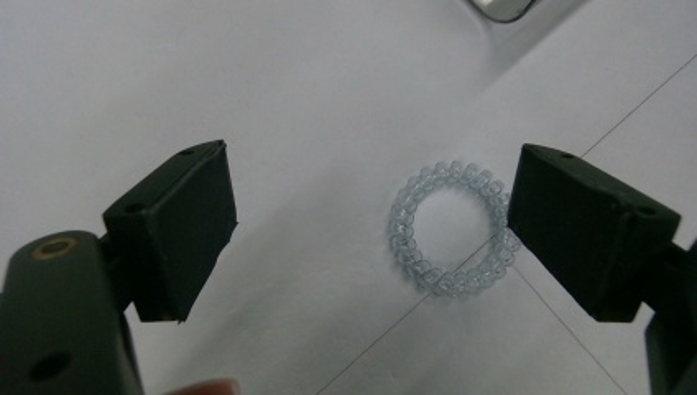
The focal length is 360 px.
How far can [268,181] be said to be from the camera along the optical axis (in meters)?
0.148

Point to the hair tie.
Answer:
[452,227]

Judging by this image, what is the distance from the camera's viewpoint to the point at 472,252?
0.147 meters

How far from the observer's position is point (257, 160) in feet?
0.490

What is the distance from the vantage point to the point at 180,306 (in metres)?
0.075

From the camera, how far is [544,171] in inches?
3.51

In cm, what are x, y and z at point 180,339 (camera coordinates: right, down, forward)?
(-6.7, 5.6, 14.0)

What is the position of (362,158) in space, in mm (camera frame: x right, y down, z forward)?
(6, -16, 150)

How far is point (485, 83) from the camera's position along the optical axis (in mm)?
155

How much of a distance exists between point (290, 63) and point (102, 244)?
11.0 cm

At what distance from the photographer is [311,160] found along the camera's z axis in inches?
5.90

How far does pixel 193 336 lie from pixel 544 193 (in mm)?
134

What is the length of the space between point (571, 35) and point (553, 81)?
0.94 inches

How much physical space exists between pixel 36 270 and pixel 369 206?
107 mm

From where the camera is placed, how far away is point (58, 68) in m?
0.152

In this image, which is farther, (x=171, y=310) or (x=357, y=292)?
(x=357, y=292)

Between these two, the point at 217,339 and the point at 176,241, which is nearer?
the point at 176,241
